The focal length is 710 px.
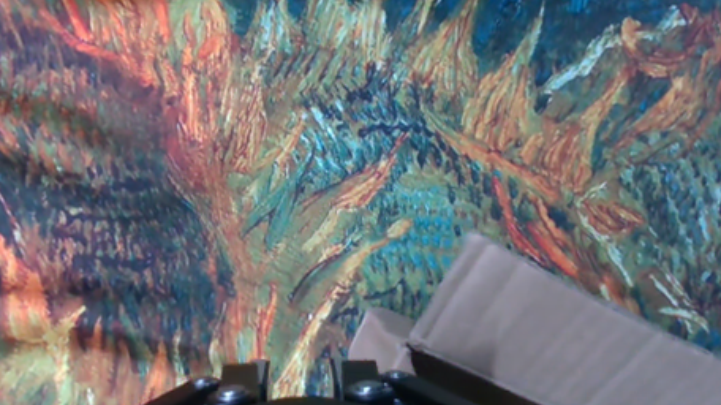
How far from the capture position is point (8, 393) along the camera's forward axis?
41.2 centimetres

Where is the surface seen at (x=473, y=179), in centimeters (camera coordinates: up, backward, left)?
(1.4, -43.6, -6.8)

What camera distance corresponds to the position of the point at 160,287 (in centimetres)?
41.7

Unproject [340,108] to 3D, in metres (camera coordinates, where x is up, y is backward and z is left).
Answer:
(0.057, -0.428, 0.012)

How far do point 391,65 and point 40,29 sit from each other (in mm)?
209

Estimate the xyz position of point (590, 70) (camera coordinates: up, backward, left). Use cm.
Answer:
(8.0, -44.1, -13.9)

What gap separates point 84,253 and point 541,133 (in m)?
0.28

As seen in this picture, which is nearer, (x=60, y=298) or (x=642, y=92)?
(x=60, y=298)

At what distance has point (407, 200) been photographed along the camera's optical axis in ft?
1.42

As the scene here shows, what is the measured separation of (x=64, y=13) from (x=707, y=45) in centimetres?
38.7

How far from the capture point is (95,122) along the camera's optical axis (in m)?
0.41

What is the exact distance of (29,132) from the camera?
0.41 meters

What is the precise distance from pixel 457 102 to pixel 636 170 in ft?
0.38

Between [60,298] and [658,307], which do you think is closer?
[60,298]

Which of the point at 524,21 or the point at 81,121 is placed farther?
the point at 524,21

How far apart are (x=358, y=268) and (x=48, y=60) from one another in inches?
8.67

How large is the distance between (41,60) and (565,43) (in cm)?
31.2

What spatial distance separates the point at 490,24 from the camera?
435mm

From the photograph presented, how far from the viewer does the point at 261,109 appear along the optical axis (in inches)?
16.64

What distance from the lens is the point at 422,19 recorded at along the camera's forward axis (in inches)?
16.98

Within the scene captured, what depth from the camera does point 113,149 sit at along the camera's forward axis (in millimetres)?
412
